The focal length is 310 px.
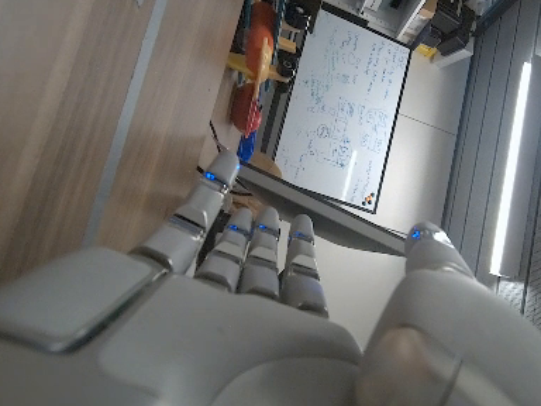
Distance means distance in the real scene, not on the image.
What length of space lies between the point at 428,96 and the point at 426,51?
290 millimetres

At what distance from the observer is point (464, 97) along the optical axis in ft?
7.39

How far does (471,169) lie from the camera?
2035mm

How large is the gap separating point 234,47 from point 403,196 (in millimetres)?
1879

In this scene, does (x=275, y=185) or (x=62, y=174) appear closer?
(x=62, y=174)

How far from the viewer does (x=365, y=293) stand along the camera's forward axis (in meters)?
2.21

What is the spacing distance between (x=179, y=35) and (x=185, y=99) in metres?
0.07

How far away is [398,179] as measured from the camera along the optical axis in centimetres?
223.1

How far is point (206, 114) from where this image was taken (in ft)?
1.64

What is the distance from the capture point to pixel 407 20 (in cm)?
186.8

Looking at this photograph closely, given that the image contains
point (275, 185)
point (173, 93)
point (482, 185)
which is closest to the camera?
point (173, 93)

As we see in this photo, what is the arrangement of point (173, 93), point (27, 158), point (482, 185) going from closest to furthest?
point (27, 158) → point (173, 93) → point (482, 185)

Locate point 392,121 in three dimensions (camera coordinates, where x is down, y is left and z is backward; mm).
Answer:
(-505, -828, -2013)

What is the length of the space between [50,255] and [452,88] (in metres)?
2.69

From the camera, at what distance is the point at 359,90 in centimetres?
199.6

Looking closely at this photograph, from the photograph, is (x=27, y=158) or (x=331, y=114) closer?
(x=27, y=158)

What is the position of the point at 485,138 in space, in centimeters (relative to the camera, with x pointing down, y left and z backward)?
(-41.5, -149.1, -196.1)

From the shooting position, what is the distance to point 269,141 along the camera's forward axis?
79.14 inches

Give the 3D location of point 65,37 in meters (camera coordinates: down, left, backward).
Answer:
(-0.077, 0.101, -0.184)

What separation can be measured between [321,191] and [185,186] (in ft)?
5.26

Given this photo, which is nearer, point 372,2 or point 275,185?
point 275,185

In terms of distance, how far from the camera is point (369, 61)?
6.537ft

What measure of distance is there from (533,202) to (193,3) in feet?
6.26
